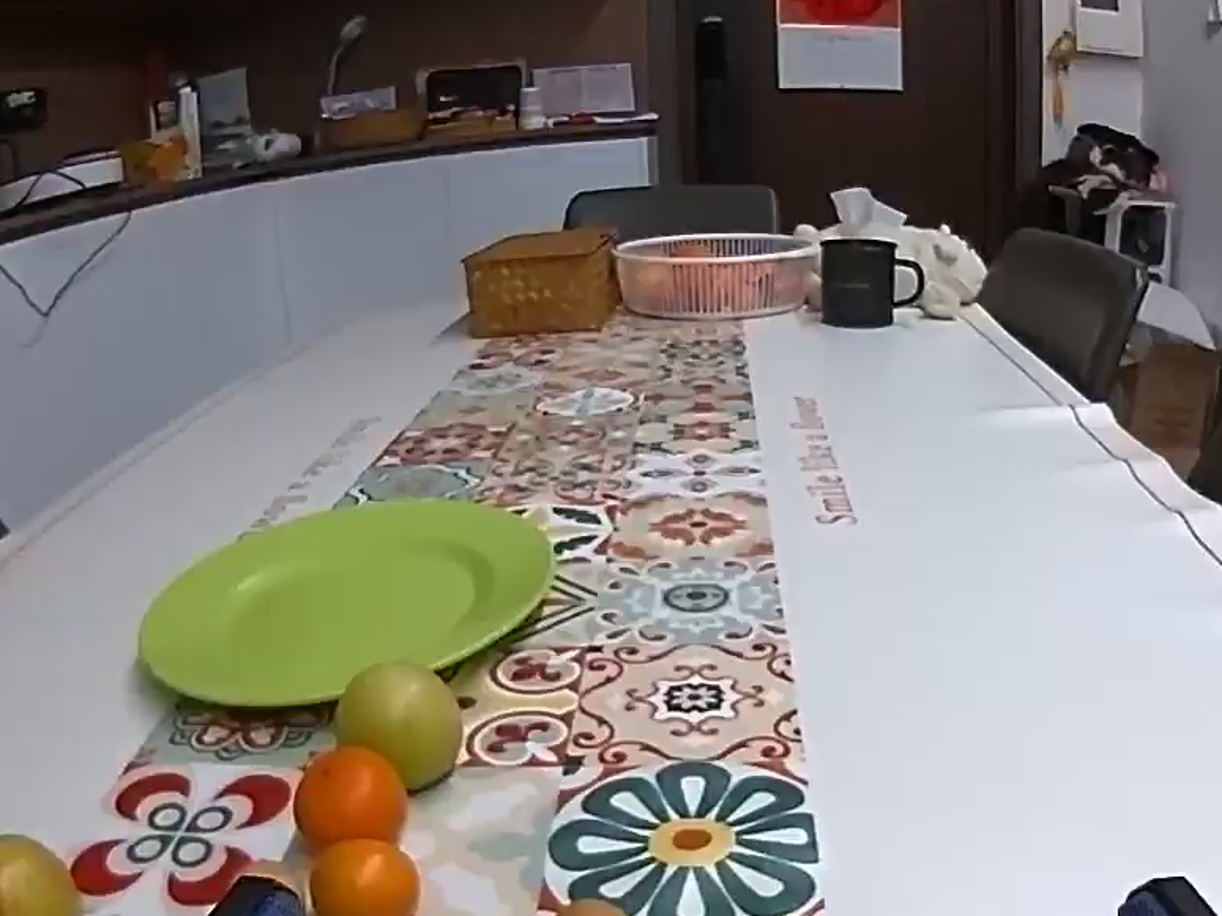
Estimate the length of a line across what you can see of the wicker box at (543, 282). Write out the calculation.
Physical span ≈ 17.3 cm
Opposite edges: (467, 289), (615, 277)
Span in the image = √((615 − 467)² + (289 − 277)²) = 148 px
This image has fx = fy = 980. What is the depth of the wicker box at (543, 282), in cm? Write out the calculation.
Depth = focal length × physical span / span in the image = 980 × 17.3 / 148 = 114.6 cm
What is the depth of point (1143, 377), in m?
1.965
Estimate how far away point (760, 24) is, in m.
2.247
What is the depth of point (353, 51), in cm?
207.7
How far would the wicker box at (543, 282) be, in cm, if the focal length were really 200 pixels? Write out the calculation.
Depth = focal length × physical span / span in the image = 200 × 17.3 / 148 = 23.4 cm
